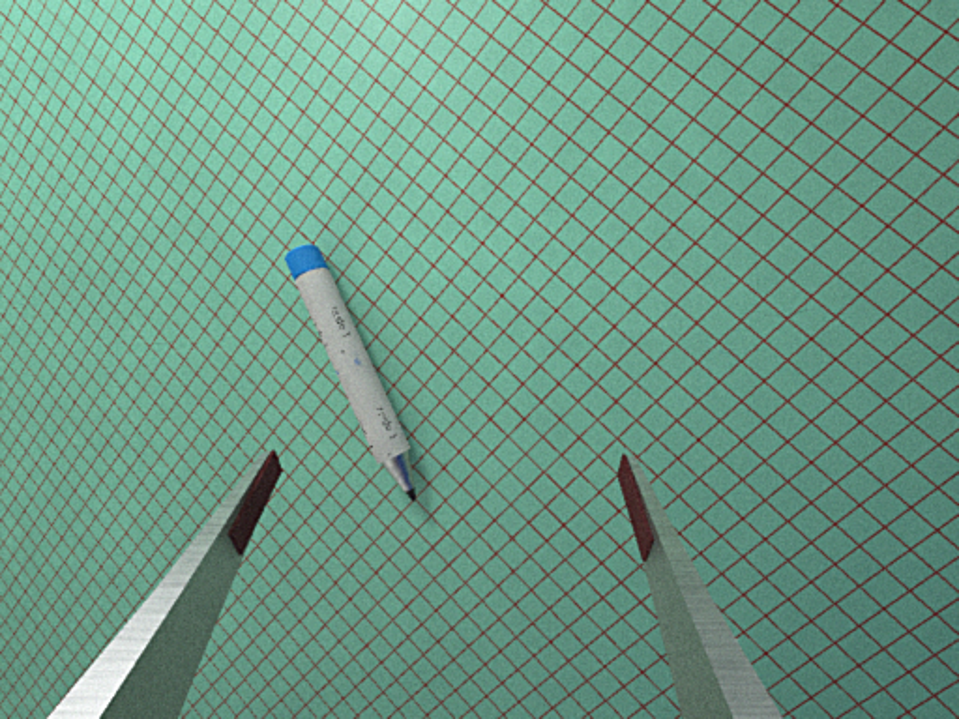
Question: How far must the jaws travel forward to reach the level of the spot at 714,214, in m?
Answer: 0.096

Question: I need to line up with the marker near 353,364. How far sideways, in m?
Answer: 0.052 to the left

Question: Measure the sideways offset of the spot at 941,326 from the jaws. I need it in m.
Answer: 0.175 to the right

